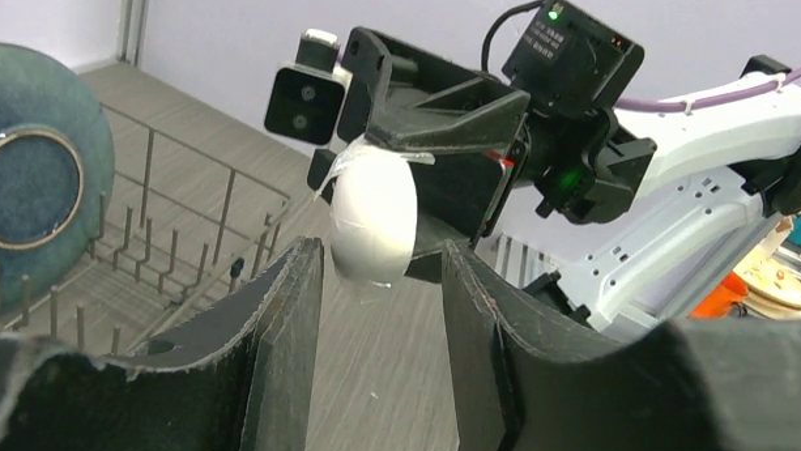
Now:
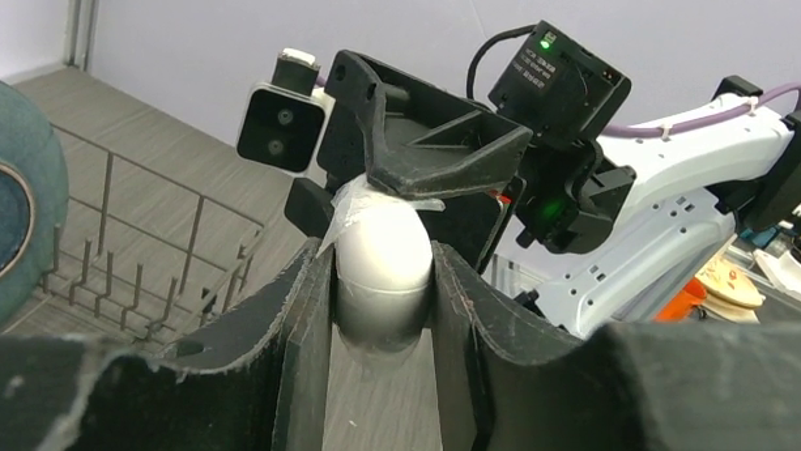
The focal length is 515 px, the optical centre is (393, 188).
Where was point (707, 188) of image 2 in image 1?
[733, 168]
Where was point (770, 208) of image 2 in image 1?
[798, 189]
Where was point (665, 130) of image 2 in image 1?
[688, 104]
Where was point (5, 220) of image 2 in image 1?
[58, 185]
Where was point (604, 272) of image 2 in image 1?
[627, 253]
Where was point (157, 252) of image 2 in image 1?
[196, 229]
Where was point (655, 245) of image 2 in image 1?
[679, 226]
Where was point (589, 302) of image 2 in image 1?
[612, 283]
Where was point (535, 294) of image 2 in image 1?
[557, 275]
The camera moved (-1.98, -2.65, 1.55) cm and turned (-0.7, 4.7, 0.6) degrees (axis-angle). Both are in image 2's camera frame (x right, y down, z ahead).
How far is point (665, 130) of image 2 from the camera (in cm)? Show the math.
Same point in image 1: (688, 104)
Lens distortion: small
With the camera's turn undone = (688, 104) rotated by (0.7, -4.7, -0.6) degrees = (634, 98)
Shift in y = 98 - 130 = -32 px
Pixels from centre = 98 - 188 = -90 px
Depth = (focal length * move down - pixels from centre * move ahead) / shift = (515 * (-2.65) - (-90) * 1.55) / (-32) = (-1364.75 - (-139.5)) / (-32) = -1225.25 / (-32) = 38.3 cm
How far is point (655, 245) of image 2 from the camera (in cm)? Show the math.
Same point in image 1: (679, 226)
Lens distortion: small
With the camera's turn undone = (679, 226) rotated by (0.7, -4.7, -0.6) degrees = (626, 216)
Shift in x = 626 - 655 = -29 px
Pixels from centre = 626 - 393 = 233 px
Depth = (focal length * move right - pixels from centre * move ahead) / shift = (515 * (-1.98) - 233 * 1.55) / (-29) = (-1019.7 - 361.15) / (-29) = -1380.85 / (-29) = 47.6 cm
